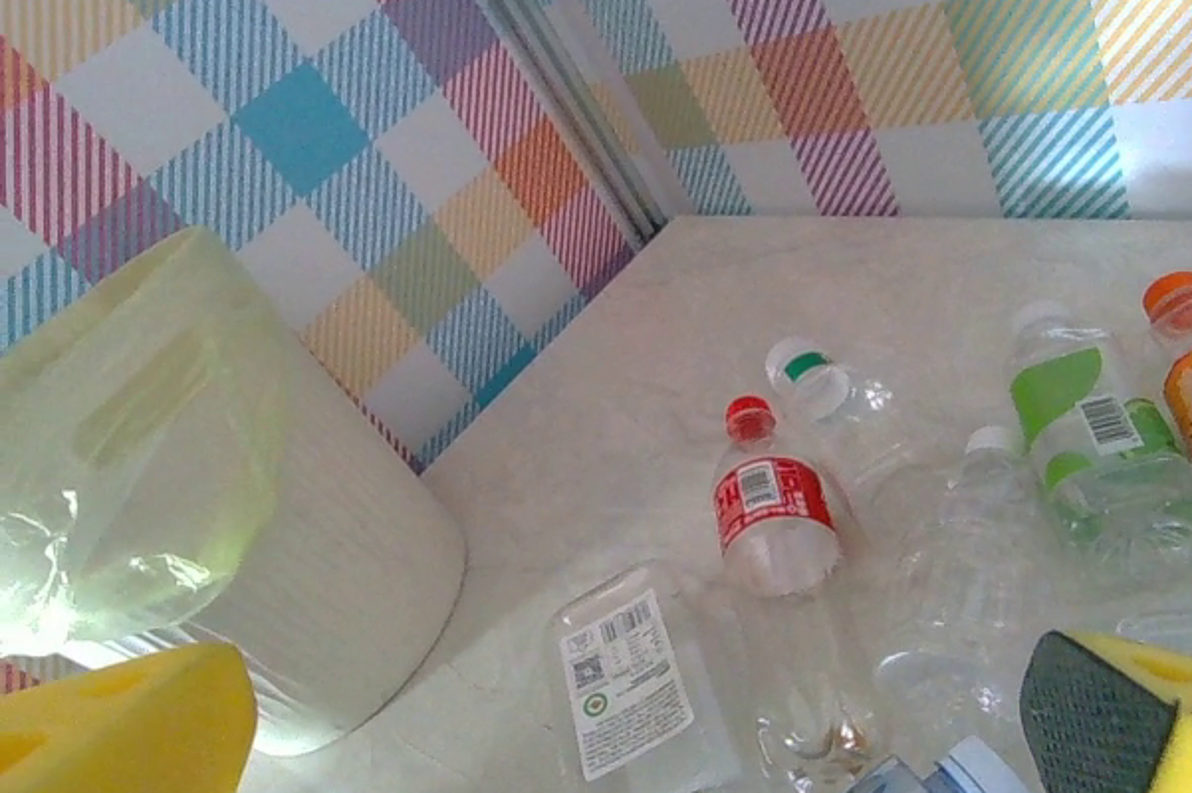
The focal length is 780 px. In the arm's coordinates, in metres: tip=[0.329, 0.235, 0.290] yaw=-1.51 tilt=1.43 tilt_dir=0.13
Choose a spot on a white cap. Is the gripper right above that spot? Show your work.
White cap: pixel (984, 778)
Going straight down, the gripper lands: below the picture
Error right in the picture ≈ 0.020 m
Error up in the picture ≈ 0.092 m
Picture right, in the arm's axes = (cos(yaw), sin(yaw)) = (cos(-1.51), sin(-1.51)) = (0.061, -0.998)
Picture up, in the arm's axes = (-sin(yaw), cos(yaw)) = (0.998, 0.061)
Move = error right · picture right + error up · picture up = 0.020 · (0.061, -0.998) + 0.092 · (0.998, 0.061) = (0.093, -0.014) m
Target = tip + move = (0.329, 0.235) + (0.093, -0.014) = (0.422, 0.221) m
Distance to move = √(0.093² + (-0.014)²) = 0.094 m
Lined up (within 0.02 m)? 0.094 ≥ 0.02, so no
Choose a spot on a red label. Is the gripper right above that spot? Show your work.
Red label: pixel (774, 486)
Going straight down, the gripper lands: below the picture
Error right in the picture ≈ -0.028 m
Error up in the picture ≈ 0.252 m
Picture right, in the arm's axes = (cos(yaw), sin(yaw)) = (cos(-1.51), sin(-1.51)) = (0.061, -0.998)
Picture up, in the arm's axes = (-sin(yaw), cos(yaw)) = (0.998, 0.061)
Move = error right · picture right + error up · picture up = -0.028 · (0.061, -0.998) + 0.252 · (0.998, 0.061) = (0.250, 0.043) m
Target = tip + move = (0.329, 0.235) + (0.250, 0.043) = (0.579, 0.278) m
Distance to move = √(0.250² + 0.043²) = 0.254 m
Lined up (within 0.02 m)? 0.254 ≥ 0.02, so no
